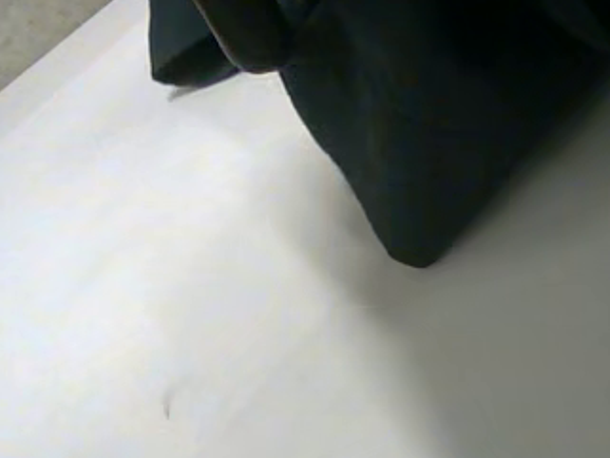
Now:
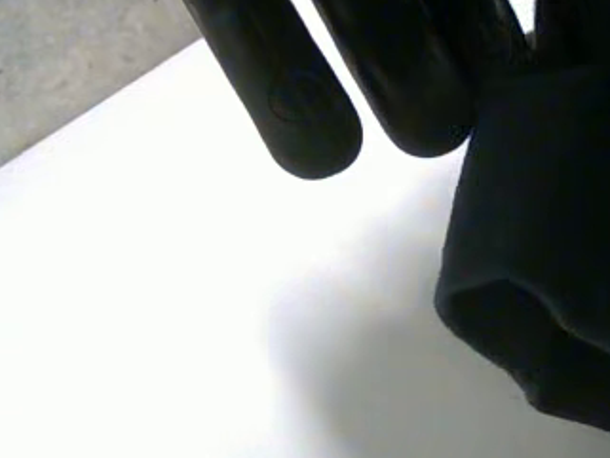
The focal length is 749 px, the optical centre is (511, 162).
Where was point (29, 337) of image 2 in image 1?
out of view
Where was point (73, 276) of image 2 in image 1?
[21, 193]
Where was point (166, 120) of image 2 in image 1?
[95, 61]
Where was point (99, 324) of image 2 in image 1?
[40, 223]
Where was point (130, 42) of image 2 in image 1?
out of view
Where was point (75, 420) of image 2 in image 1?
[22, 291]
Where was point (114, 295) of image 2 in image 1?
[52, 201]
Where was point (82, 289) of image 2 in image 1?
[28, 201]
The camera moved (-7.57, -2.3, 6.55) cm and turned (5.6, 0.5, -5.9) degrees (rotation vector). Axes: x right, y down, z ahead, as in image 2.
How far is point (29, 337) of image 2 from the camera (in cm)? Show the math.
In image 1: out of view, so can't triangulate
Estimated depth ≈ 30.6 cm
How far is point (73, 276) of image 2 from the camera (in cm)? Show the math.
In image 1: (21, 193)
Lens distortion: small
Corrected for the turn = (21, 193) rotated by (-5.6, -0.5, 5.9) degrees = (4, 215)
Disparity in x = 4 − 73 = -69 px
Pixels from centre = 4 − 511 = -507 px
Depth = (focal length × move right − pixels from centre × move ahead) ÷ disparity = (749 × (-7.57) − (-507) × 6.55) ÷ (-69) = (-5669.93 − (-3320.85)) ÷ (-69) = -2349.08 ÷ (-69) = 34.0 cm
